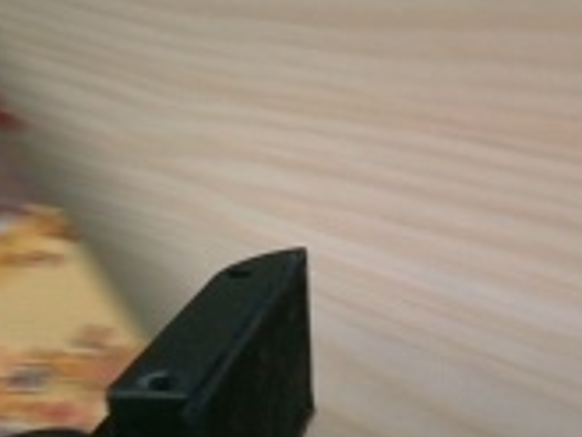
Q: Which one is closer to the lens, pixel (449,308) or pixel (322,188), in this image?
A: pixel (449,308)
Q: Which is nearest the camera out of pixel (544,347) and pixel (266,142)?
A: pixel (544,347)
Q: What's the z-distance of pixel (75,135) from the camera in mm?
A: 202
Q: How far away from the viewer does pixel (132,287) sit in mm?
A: 167
